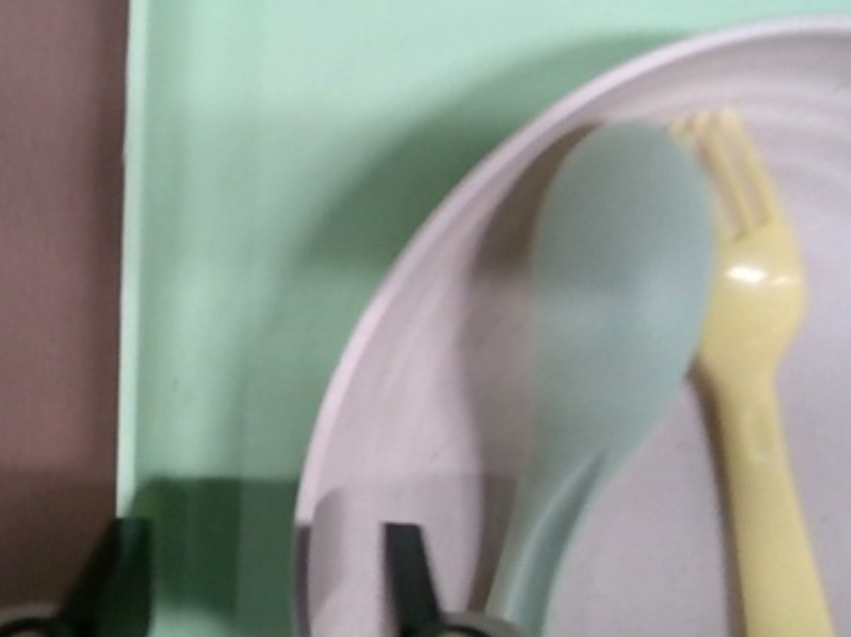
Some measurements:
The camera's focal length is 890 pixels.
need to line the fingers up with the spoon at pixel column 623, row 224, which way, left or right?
Right
